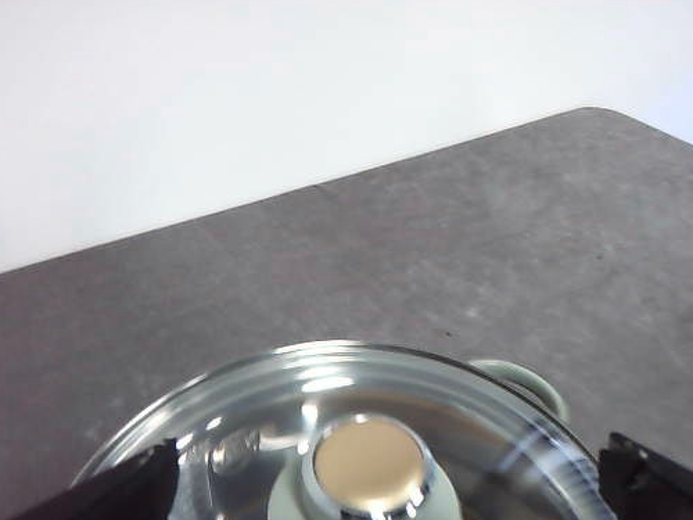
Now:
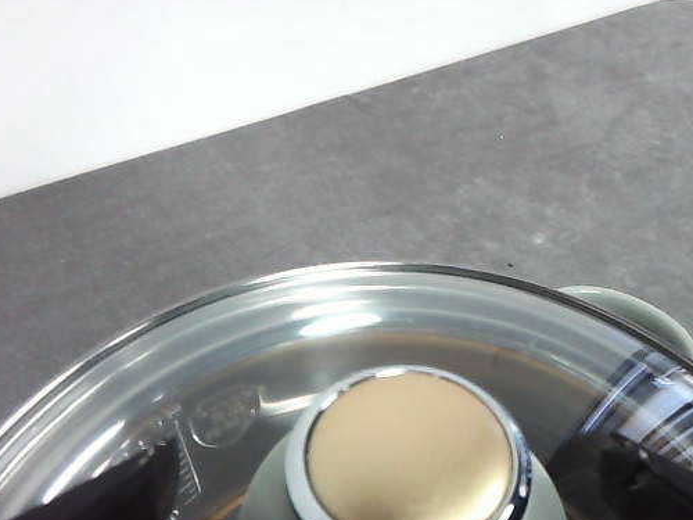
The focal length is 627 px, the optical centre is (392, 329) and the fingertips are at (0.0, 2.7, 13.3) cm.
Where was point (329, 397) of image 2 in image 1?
[325, 432]
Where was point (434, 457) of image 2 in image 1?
[385, 467]
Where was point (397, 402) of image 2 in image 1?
[364, 436]
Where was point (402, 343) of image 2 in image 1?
[366, 399]
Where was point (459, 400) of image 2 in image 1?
[399, 436]
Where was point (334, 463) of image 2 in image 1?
[329, 467]
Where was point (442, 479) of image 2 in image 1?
[386, 476]
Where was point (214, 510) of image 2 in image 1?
[230, 516]
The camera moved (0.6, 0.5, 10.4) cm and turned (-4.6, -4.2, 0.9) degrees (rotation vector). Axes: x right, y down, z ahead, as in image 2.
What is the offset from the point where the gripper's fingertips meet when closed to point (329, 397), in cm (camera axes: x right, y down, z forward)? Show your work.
In image 1: (325, 432)
Lens distortion: small
With the camera's turn undone = (325, 432) rotated by (4.6, 4.2, -0.9) degrees = (373, 381)
Disparity in x = 373 - 329 = 44 px
Pixels from centre = 373 - 392 = -19 px
Depth = (focal length × move right - pixels from centre × move ahead) / disparity = (627 × 0.6 - (-19) × 10.4) / 44 = (376.2 - (-197.6)) / 44 = 573.8 / 44 = 13.0 cm
Right of the camera = (x - centre x) × depth / focal length = (329 - 392) × 13.0 / 627 = -1.3 cm
Down from the camera = (y - centre y) × depth / focal length = (397 - 329) × 13.0 / 627 = 1.4 cm
From the fingertips = (right, down, depth) - fingertips = (-1.3, 1.4, 13.0) - (0.0, 2.7, 13.3) = (-1.3, -1.3, -0.3) cm
Between the fingers? maybe
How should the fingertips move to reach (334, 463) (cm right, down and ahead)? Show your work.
In image 1: (329, 467)
Lens distortion: small
With the camera's turn undone = (329, 467) rotated by (4.6, 4.2, -0.9) degrees = (377, 415)
Disparity in y = 415 - 463 = -48 px
Pixels from centre = 415 - 329 = 86 px
Depth = (focal length × move down - pixels from centre × move ahead) / disparity = (627 × 0.5 - 86 × 10.4) / (-48) = (313.5 - 894.4) / (-48) = -580.9 / (-48) = 12.1 cm
Right of the camera = (x - centre x) × depth / focal length = (334 - 392) × 12.1 / 627 = -1.1 cm
Down from the camera = (y - centre y) × depth / focal length = (463 - 329) × 12.1 / 627 = 2.6 cm
From the fingertips = (right, down, depth) - fingertips = (-1.1, 2.6, 12.1) - (0.0, 2.7, 13.3) = (-1.1, -0.1, -1.2) cm
Between the fingers? yes
